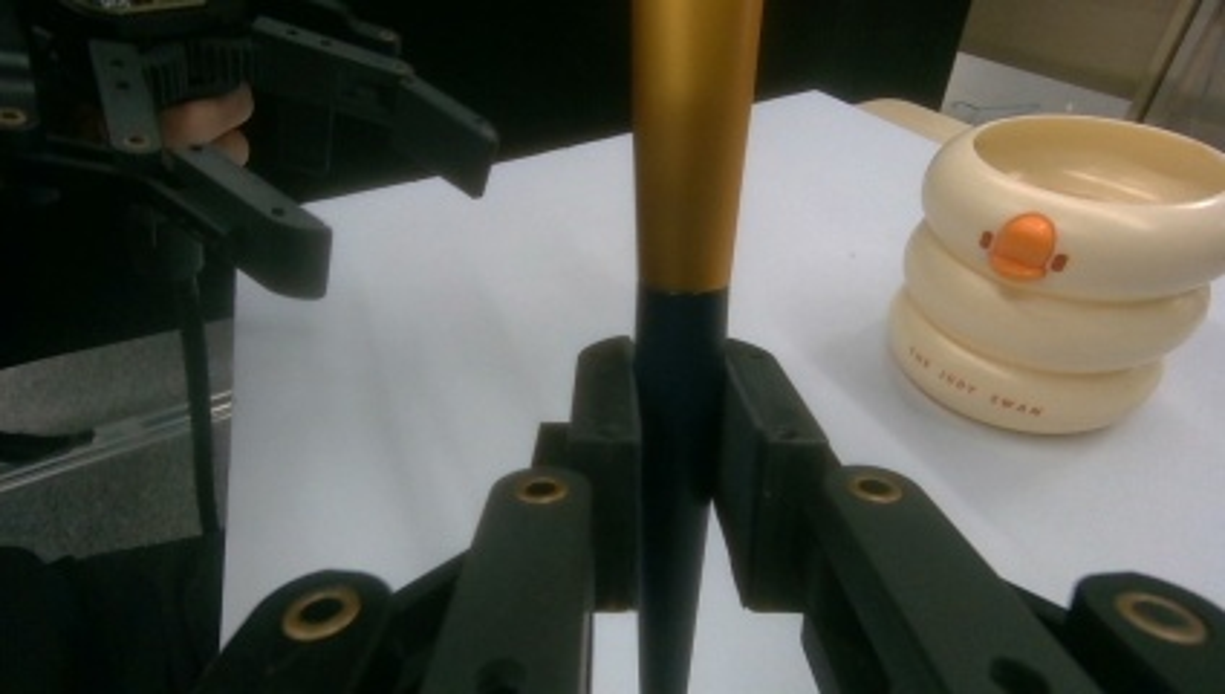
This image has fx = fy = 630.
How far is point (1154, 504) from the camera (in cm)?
22.4
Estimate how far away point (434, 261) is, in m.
0.381
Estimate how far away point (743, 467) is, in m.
0.077
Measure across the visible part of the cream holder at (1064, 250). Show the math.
Actual size ≈ 12.8 cm
Opposite edges: (1022, 428), (1100, 120)
Size in the image = √((1100 − 1022)² + (428 − 120)²) = 318 px
